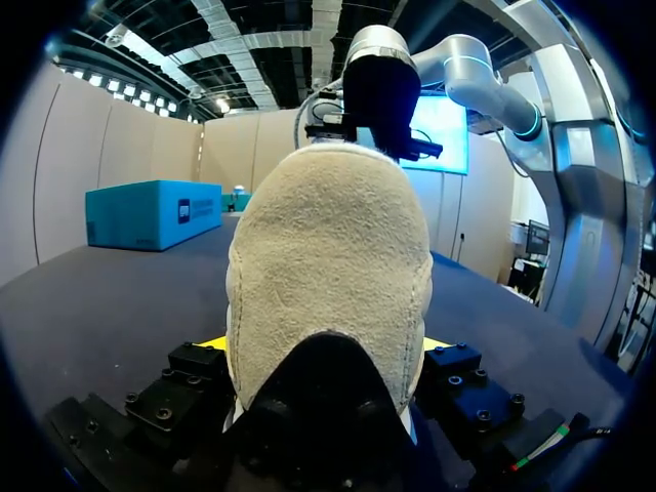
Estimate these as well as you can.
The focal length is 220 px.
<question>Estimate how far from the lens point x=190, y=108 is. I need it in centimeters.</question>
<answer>I'd say 383.5 centimeters.</answer>
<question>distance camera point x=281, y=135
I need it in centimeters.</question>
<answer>It's about 213.7 centimeters away.</answer>
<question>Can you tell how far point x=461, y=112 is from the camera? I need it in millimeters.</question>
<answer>1164 millimeters, roughly.</answer>
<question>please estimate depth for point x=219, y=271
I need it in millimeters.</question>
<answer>Roughly 289 millimeters from the viewpoint.</answer>
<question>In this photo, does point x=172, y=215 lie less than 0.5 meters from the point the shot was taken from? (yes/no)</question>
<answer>yes</answer>
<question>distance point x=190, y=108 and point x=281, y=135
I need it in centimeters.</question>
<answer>I'd say 418.4 centimeters.</answer>
